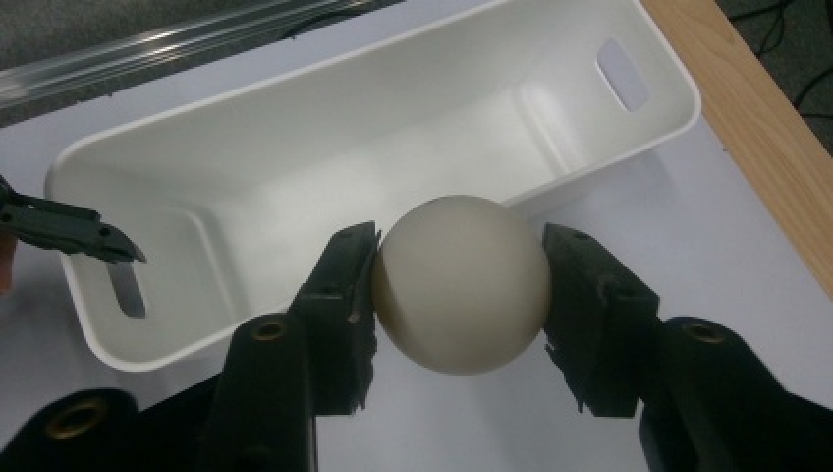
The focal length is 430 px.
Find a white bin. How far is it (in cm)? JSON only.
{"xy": [478, 107], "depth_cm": 29.4}
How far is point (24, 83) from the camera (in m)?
1.04
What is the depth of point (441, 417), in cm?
24.3
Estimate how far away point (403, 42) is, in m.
0.20
